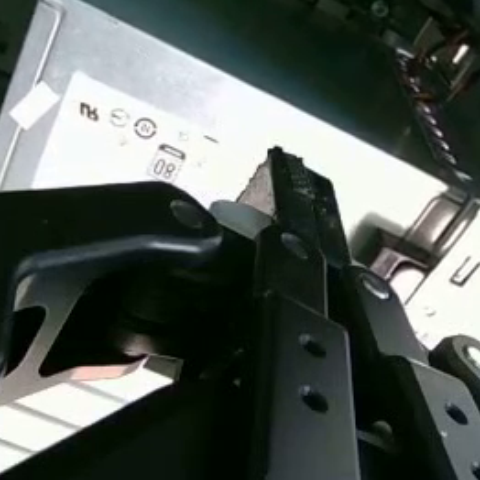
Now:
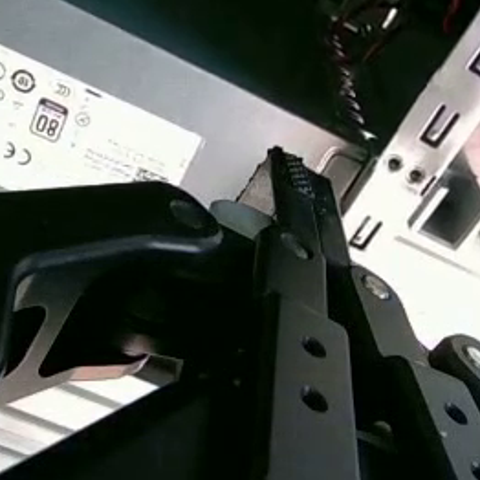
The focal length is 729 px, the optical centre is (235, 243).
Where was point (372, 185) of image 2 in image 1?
[474, 229]
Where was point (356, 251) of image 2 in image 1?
[453, 286]
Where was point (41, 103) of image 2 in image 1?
[160, 148]
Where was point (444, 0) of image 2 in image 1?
out of view
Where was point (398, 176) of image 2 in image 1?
out of view
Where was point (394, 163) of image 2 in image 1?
out of view
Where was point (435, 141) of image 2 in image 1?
out of view
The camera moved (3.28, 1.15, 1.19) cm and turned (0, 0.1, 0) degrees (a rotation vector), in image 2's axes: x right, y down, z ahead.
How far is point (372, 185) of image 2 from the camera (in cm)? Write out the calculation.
In image 1: (474, 229)
Lens distortion: small
With the camera's turn undone = (474, 229) rotated by (0, -0.1, 0) degrees = (473, 229)
Parallax in x = 473 − 372 = 101 px
Pixels from centre = 473 − 235 = 238 px
Depth = (focal length × move right − pixels from centre × move ahead) / parallax = (729 × 3.28 − 238 × 1.19) / 101 = (2391.12 − 283.22) / 101 = 2107.9 / 101 = 20.9 cm
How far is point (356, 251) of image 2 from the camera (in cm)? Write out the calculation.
In image 1: (453, 286)
Lens distortion: small
With the camera's turn undone = (453, 286) rotated by (0, -0.1, 0) degrees = (452, 286)
Parallax in x = 452 − 356 = 96 px
Pixels from centre = 452 − 235 = 217 px
Depth = (focal length × move right − pixels from centre × move ahead) / parallax = (729 × 3.28 − 217 × 1.19) / 96 = (2391.12 − 258.23) / 96 = 2132.89 / 96 = 22.2 cm
